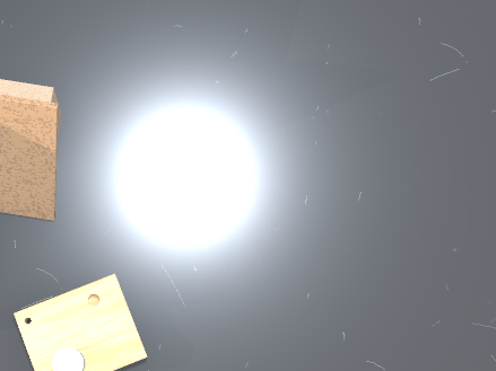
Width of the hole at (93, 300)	1.1 cm
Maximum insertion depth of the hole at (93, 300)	0.9 cm
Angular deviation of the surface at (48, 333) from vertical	90 deg
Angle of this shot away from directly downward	12 deg
